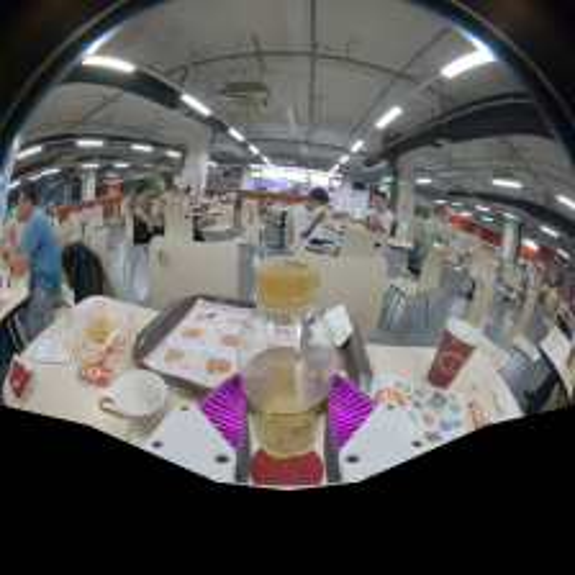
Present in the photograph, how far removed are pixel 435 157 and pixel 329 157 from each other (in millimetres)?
3508

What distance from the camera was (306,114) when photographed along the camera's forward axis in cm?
418.6

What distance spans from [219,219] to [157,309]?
9.558ft

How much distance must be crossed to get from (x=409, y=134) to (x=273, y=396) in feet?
17.393

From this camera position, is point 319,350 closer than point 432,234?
Yes

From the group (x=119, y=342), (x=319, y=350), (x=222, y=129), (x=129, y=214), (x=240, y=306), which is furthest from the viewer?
(x=222, y=129)

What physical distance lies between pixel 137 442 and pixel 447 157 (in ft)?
21.748

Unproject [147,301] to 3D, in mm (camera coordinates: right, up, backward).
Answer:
(-1488, -161, -2020)

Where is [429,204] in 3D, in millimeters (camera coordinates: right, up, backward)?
(4657, 2716, -5955)

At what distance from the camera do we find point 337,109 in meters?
3.686

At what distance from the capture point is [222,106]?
3770 millimetres

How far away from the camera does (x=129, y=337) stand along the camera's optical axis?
1.130 ft

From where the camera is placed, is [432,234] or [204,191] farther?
[204,191]

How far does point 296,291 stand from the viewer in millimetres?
88

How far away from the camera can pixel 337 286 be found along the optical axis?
27.95 inches

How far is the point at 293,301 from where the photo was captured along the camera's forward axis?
89mm

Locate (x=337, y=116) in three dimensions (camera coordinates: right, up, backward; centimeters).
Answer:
(115.3, 402.5, -408.3)

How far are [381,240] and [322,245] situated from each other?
3.161 ft

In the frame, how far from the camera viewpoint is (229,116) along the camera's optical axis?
4343mm

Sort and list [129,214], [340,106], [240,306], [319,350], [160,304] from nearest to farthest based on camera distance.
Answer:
[319,350] < [240,306] < [160,304] < [129,214] < [340,106]

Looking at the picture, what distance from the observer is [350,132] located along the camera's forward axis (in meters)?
4.843

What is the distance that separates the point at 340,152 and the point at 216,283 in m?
7.430

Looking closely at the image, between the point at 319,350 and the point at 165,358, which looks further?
the point at 165,358
